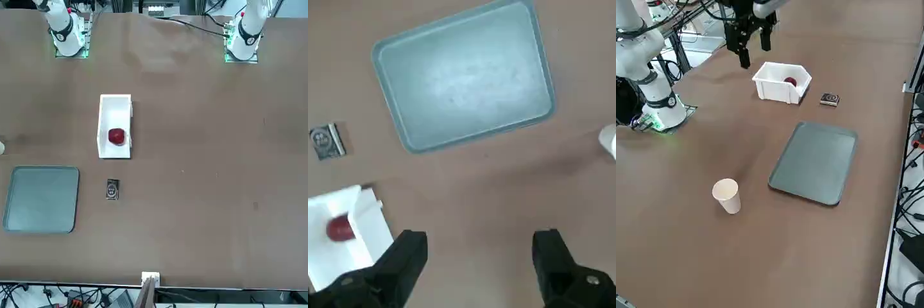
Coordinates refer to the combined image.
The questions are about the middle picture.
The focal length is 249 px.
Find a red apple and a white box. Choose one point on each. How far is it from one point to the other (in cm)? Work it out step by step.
Red apple: pixel (339, 229), depth ≈ 54.9 cm
White box: pixel (328, 250), depth ≈ 58.5 cm
Offset across the image ≈ 7.8 cm
Depth offset = 58.5 − 54.9 = 3.6 cm
Straight-line distance = √(offset across the image² + depth offset²) = √(7.8² + 3.6²) = 8.6 cm
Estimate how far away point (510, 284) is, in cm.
63.1
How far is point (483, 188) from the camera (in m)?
0.579
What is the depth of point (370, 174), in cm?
59.0
